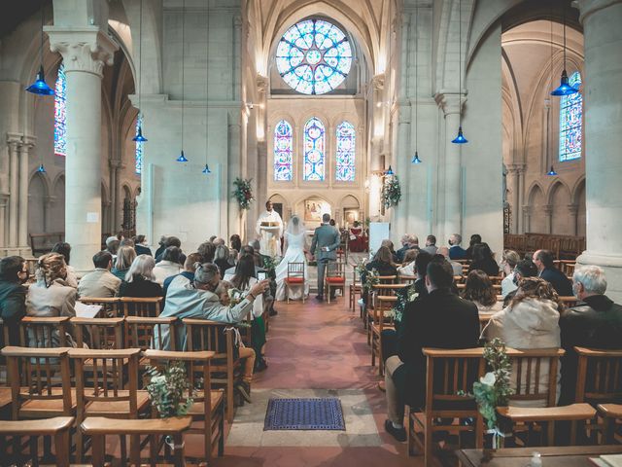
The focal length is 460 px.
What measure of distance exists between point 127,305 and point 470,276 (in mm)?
3136

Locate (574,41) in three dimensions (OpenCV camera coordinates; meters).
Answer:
(9.85, -7.16, 17.34)

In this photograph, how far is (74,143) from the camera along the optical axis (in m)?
7.61

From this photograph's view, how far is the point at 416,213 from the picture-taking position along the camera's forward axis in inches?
507

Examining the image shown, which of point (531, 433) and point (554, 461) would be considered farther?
point (531, 433)

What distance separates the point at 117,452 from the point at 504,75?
23428 millimetres

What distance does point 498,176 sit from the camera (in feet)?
39.9

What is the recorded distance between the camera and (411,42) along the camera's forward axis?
516 inches

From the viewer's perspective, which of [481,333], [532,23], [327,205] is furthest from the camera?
[327,205]

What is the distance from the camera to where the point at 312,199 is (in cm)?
3098

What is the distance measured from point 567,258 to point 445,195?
642 cm

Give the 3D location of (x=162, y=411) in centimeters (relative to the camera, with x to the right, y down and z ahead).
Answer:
(-71, 85, 223)

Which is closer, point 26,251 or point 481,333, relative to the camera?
point 481,333

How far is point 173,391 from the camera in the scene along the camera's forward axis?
7.33ft

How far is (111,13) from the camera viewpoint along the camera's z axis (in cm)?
1372

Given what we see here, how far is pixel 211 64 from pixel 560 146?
1586cm

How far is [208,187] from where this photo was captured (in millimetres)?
12797

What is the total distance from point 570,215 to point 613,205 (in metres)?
15.2

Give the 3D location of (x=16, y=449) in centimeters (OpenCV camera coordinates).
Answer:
(-151, 110, 237)

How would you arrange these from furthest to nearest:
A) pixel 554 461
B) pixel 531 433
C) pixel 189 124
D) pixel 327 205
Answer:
pixel 327 205, pixel 189 124, pixel 531 433, pixel 554 461

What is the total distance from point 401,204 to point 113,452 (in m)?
10.8

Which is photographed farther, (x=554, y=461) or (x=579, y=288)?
(x=579, y=288)

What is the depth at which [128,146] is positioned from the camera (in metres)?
25.5
